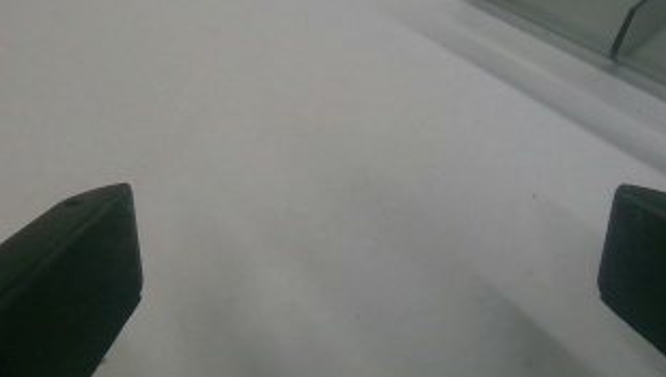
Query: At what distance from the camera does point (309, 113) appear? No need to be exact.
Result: 16cm
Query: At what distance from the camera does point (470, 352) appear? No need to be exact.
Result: 11cm
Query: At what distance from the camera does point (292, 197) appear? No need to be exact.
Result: 14cm
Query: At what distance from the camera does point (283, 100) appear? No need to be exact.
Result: 16cm
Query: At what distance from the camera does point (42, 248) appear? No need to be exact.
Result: 6cm
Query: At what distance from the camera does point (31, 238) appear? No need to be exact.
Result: 7cm
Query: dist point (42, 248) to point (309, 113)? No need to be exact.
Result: 10cm
